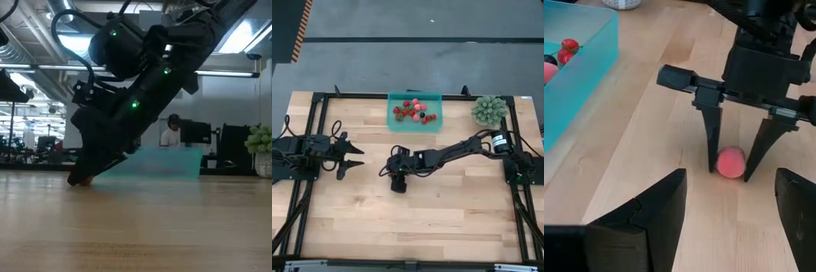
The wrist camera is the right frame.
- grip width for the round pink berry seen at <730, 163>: 3 cm
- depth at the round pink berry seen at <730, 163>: 26 cm
